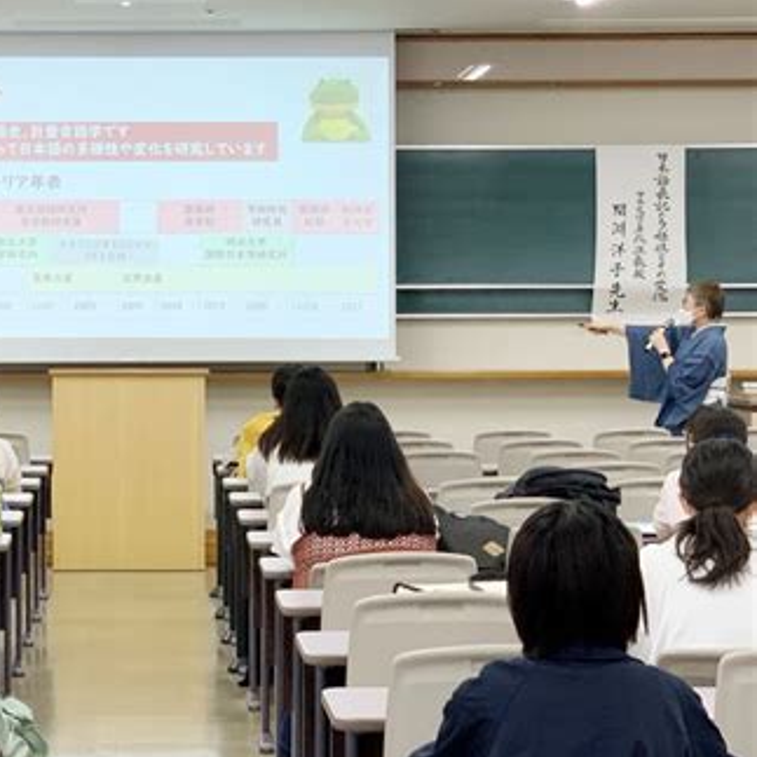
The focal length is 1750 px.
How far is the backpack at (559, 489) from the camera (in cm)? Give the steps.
Opposite edges: (498, 493), (618, 506)
Actual span ≈ 36.7 cm
Span in pixels = √((618 - 498)² + (506 - 493)²) = 121 px
Depth = focal length × actual span / span in pixels = 1750 × 36.7 / 121 = 530.8 cm
